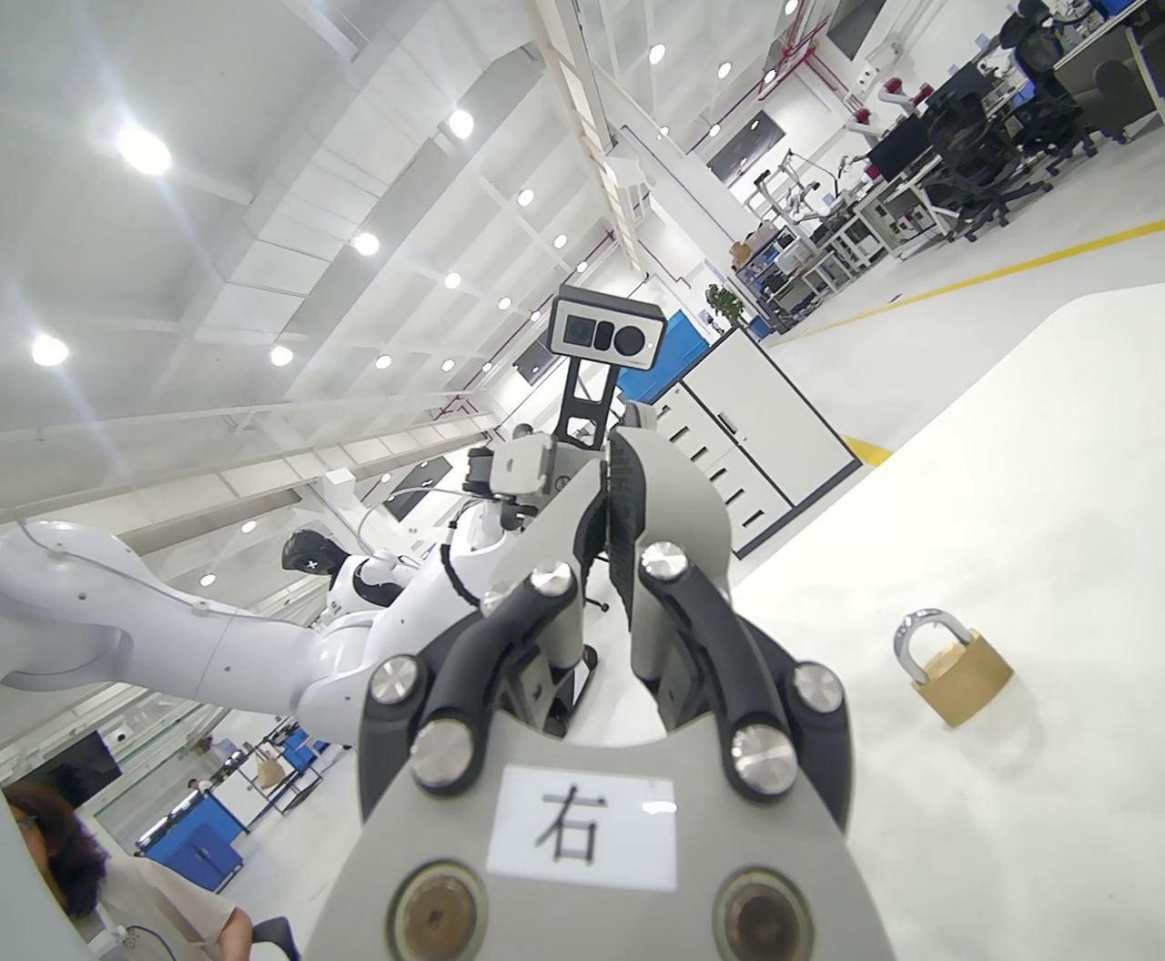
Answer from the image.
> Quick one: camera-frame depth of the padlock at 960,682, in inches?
8.4 inches.
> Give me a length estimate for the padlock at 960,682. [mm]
That's around 62 millimetres.
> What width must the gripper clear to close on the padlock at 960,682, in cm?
Roughly 4.3 centimetres.
